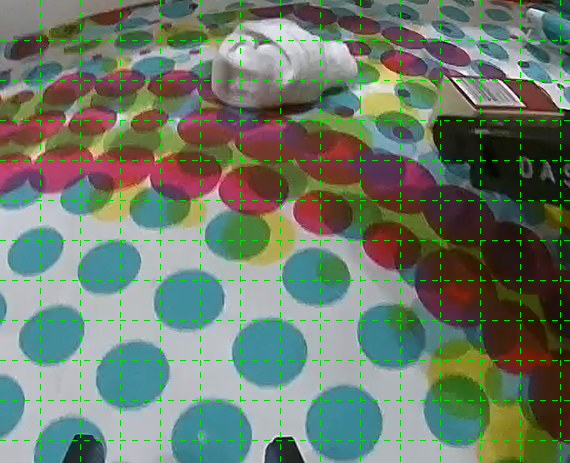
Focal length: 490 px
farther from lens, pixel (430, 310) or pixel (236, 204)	pixel (236, 204)
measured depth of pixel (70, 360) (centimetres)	14.7
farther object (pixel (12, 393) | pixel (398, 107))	pixel (398, 107)
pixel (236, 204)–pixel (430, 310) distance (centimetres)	8.5
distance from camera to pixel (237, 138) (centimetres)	21.9
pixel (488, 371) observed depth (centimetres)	15.4
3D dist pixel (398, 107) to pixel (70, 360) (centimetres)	19.5
